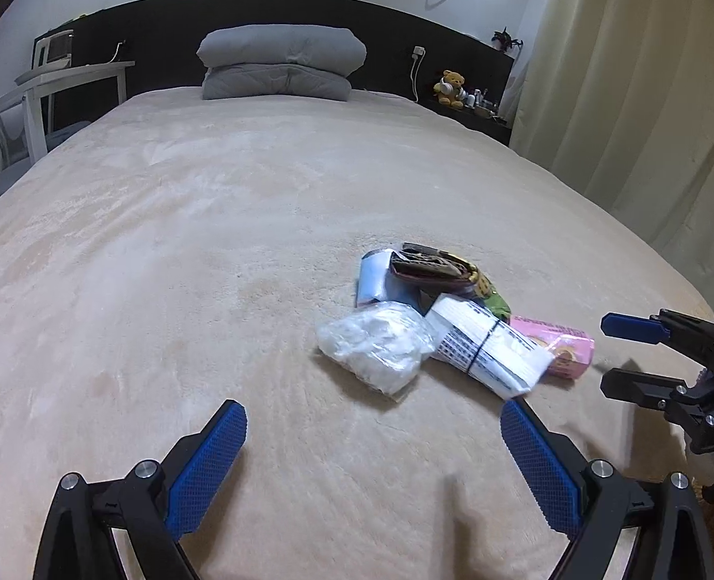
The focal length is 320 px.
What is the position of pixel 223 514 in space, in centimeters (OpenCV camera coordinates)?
(-5.7, 9.0, 9.8)

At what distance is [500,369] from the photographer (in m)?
0.157

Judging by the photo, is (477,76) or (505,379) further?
(477,76)

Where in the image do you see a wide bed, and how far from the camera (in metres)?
(177, 291), 0.192 metres

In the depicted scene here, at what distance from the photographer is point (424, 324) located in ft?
0.548

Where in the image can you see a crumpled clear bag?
[376,344]

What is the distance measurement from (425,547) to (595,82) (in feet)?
6.743

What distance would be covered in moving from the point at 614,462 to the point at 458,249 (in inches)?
9.27

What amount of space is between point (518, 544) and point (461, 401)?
90 mm

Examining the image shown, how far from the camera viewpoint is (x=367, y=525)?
108 millimetres

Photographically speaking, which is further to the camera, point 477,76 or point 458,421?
point 477,76

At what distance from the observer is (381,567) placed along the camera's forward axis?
0.306ft

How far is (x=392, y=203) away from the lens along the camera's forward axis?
350 millimetres

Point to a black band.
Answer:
[483,350]

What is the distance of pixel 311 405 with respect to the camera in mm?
152

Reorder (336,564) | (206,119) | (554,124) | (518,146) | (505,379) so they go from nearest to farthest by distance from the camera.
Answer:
(336,564)
(505,379)
(206,119)
(554,124)
(518,146)

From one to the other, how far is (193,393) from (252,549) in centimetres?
8.2

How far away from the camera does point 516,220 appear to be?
40.7 centimetres

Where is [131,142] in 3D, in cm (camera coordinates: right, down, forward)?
(-45.6, -30.7, 47.2)

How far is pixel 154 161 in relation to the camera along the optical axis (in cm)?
37.8
